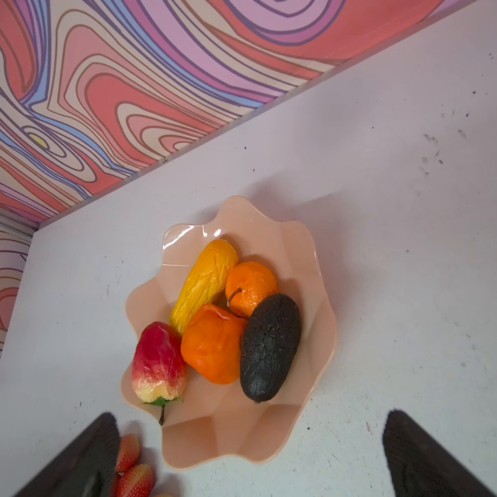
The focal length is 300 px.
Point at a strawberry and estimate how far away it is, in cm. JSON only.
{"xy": [158, 361], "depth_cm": 30.1}
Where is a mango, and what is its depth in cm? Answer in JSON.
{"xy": [204, 284], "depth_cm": 33.9}
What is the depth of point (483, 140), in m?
0.297
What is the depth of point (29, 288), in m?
0.648
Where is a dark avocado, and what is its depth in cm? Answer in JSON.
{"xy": [268, 348], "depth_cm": 26.7}
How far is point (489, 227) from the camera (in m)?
0.270
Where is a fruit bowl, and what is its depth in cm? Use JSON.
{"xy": [229, 435], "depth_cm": 27.9}
